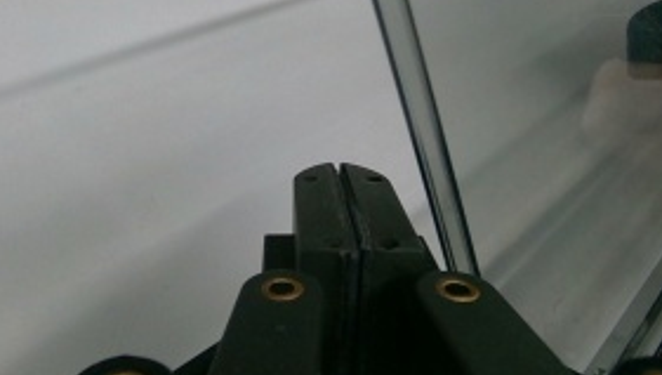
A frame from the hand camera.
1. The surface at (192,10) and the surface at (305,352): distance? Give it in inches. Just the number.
6.6
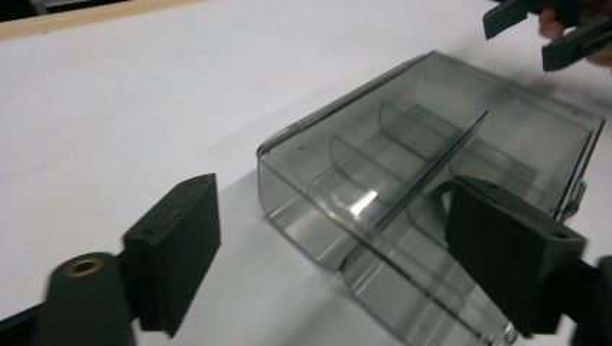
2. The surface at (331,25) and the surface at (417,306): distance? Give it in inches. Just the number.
13.4
